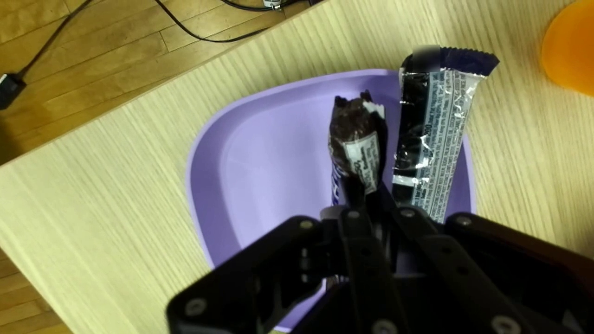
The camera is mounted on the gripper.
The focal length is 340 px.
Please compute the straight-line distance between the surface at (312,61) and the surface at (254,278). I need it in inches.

It comes to 6.4 inches.

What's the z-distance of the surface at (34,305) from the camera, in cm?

119.3 centimetres from the camera.

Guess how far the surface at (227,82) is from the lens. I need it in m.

Close to 0.228 metres.

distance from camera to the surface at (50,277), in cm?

I'd say 28.2 centimetres.

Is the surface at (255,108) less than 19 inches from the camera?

yes

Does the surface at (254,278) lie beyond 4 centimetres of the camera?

yes

